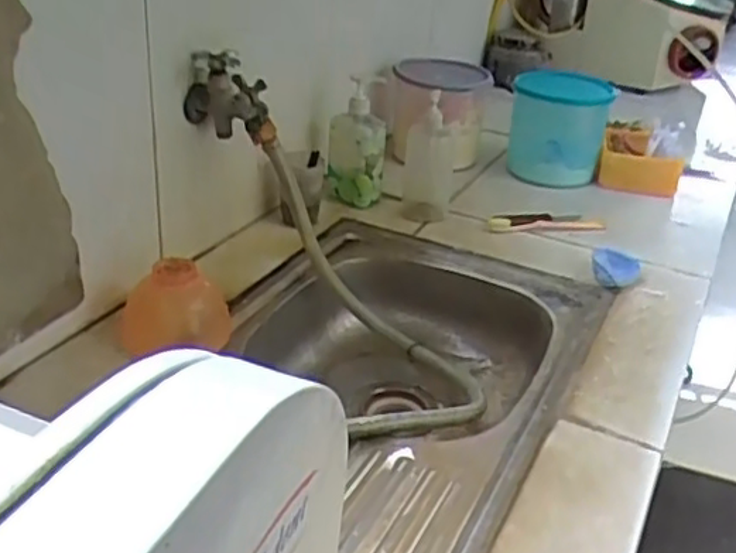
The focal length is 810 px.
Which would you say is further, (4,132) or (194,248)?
(194,248)

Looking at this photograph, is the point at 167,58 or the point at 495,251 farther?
the point at 495,251

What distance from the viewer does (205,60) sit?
950mm

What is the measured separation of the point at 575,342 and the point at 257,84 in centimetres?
50.2

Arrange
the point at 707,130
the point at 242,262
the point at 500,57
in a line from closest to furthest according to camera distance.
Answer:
the point at 242,262 → the point at 500,57 → the point at 707,130

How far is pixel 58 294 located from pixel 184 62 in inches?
11.85

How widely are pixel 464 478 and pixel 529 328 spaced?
0.34 meters

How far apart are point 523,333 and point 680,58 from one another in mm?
1027

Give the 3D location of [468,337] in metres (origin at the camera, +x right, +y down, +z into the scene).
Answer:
(0.136, 0.082, 1.102)

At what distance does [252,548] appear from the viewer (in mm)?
263

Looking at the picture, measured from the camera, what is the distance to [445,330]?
3.674 feet

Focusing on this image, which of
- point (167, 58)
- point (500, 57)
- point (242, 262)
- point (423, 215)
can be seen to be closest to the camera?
point (167, 58)

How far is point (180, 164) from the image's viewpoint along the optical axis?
3.441 feet

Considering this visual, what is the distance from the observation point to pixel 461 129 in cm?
139.7

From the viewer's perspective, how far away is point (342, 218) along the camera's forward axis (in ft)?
3.99

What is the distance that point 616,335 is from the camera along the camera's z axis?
95.7 cm

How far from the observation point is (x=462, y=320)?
1111mm

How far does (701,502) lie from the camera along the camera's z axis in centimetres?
188.0

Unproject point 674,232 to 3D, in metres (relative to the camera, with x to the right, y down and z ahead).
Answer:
(0.467, -0.067, 1.238)

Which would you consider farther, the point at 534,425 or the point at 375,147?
the point at 375,147

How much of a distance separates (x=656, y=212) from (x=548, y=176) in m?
0.18

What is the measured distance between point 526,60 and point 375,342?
0.90 metres

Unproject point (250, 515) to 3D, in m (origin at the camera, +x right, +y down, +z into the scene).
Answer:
(-0.037, 0.075, 0.256)
